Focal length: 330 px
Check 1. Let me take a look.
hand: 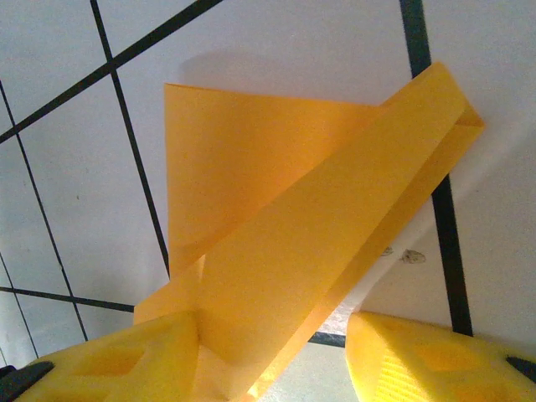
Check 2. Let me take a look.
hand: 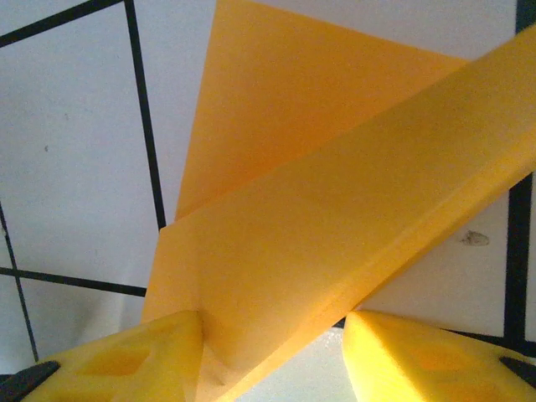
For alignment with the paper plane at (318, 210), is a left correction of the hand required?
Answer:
No
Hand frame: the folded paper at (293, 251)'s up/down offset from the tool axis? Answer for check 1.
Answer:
Up: 2.7 cm
